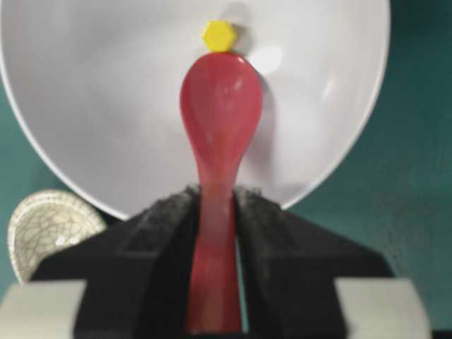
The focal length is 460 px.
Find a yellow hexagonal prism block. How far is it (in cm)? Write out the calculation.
Pixel: (217, 37)
Endpoints: (203, 36), (236, 36)
Span in the image = 236 - 203 = 33 px
Physical span ~ 1.6 cm
Distance from the camera = focal length * physical span / span in the image = 460 * 1.6 / 33 = 22.3 cm
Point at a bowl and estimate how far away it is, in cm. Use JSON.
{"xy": [85, 106], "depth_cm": 21.5}
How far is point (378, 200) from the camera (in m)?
0.244
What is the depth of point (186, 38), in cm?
22.8
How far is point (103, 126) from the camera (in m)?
0.216
